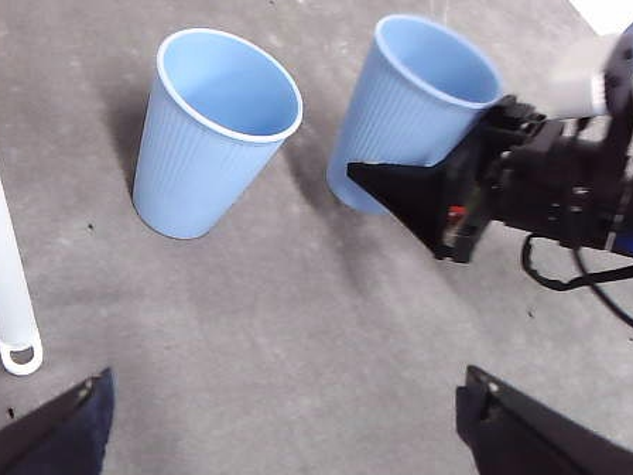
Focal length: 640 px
The surface at (263, 450) lies at roughly 34.4 cm from the camera.
The range from the camera to the surface at (249, 218) is 44.1 cm.
Straight-line distance, the surface at (383, 311) to the surface at (249, 218): 11.4 cm.
The surface at (252, 6) has a depth from the camera of 60.2 cm.
Measured from the camera, the surface at (565, 280) is 57.4 cm away.
